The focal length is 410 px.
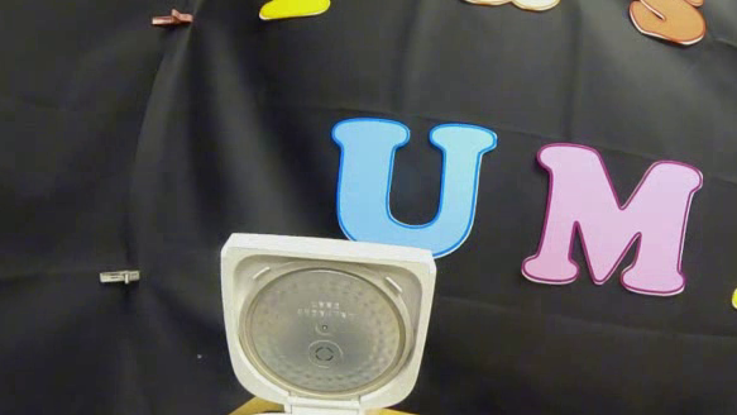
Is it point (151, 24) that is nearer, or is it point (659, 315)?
point (659, 315)

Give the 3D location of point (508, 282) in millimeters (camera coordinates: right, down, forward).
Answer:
(269, 162, 730)

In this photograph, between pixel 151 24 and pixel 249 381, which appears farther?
pixel 151 24

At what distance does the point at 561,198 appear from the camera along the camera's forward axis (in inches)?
27.78

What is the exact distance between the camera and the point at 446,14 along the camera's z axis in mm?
782

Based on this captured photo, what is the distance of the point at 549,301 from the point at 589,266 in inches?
4.43

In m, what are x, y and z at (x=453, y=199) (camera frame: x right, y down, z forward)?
(0.164, -0.020, 0.775)

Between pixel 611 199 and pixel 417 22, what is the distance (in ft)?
1.897

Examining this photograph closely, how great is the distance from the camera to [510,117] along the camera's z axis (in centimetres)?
74.1

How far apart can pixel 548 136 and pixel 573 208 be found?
0.167 meters

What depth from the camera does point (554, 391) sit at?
0.680 meters

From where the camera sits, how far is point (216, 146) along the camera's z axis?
0.894 m

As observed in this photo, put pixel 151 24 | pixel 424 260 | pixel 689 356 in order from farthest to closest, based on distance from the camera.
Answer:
pixel 151 24
pixel 689 356
pixel 424 260

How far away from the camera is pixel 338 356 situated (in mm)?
464

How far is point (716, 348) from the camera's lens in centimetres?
56.5

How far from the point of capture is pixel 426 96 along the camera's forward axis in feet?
2.593

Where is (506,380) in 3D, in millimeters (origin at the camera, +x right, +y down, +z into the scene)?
(274, 396, 715)

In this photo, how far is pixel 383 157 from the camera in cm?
81.4

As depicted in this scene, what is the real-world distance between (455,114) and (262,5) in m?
0.613

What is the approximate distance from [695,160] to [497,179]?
1.402ft

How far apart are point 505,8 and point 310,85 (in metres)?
0.467

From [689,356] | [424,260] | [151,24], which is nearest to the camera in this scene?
[424,260]
